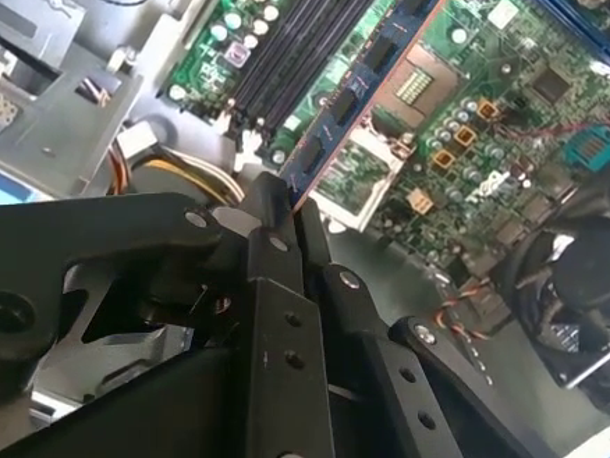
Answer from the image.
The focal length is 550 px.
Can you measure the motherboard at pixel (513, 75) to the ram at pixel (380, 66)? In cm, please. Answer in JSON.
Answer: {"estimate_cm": 22}
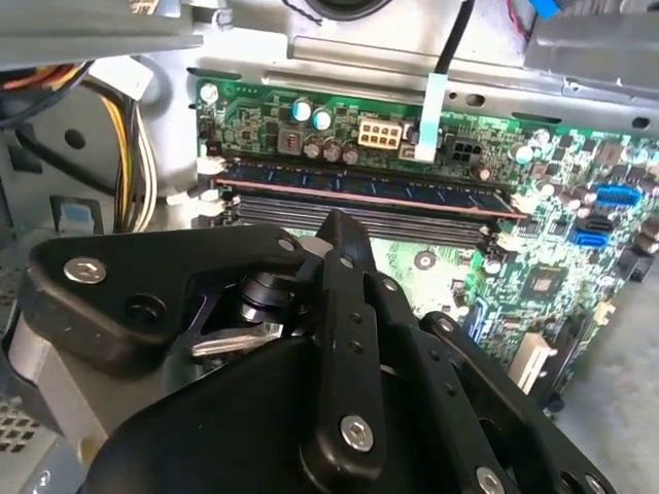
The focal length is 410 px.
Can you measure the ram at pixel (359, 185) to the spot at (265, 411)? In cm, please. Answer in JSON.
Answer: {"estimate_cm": 13}
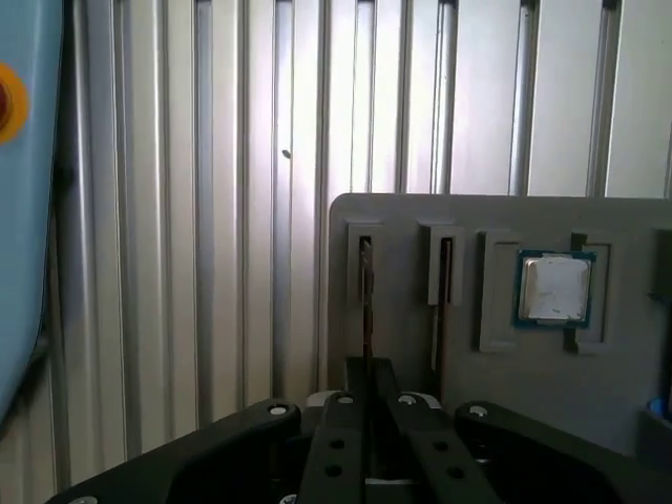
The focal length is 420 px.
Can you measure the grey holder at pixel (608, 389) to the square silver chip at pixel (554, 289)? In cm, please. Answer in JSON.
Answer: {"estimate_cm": 7}
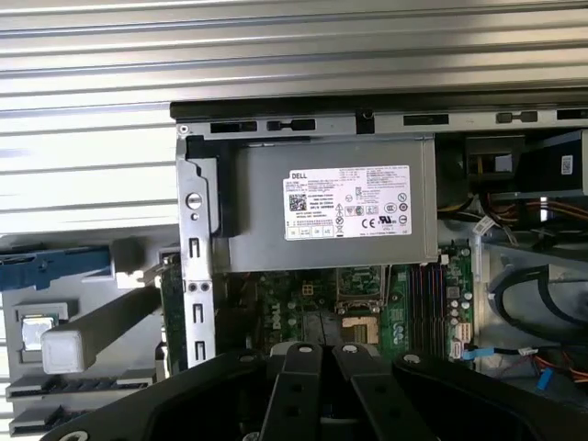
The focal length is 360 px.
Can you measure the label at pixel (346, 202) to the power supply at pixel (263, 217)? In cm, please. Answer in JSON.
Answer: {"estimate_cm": 5}
